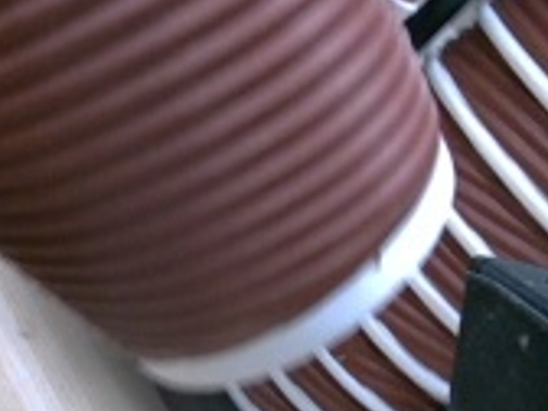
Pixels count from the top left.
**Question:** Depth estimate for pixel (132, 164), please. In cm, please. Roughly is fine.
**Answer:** 8 cm

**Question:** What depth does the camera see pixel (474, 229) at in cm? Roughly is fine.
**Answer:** 16 cm

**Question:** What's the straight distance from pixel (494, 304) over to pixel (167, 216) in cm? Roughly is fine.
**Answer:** 4 cm

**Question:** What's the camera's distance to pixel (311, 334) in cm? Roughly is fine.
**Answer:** 9 cm

